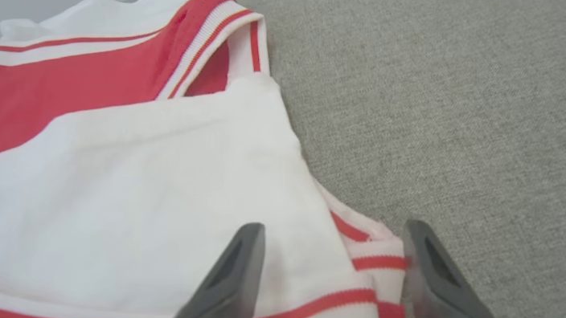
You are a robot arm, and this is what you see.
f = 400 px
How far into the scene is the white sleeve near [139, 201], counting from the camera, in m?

0.156 m

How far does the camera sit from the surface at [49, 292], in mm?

140 mm

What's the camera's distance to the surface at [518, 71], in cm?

15.4 cm

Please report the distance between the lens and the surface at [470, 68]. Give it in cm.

16.3 cm

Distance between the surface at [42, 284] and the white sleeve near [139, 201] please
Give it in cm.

4.2 cm

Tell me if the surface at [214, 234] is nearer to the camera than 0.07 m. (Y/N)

N

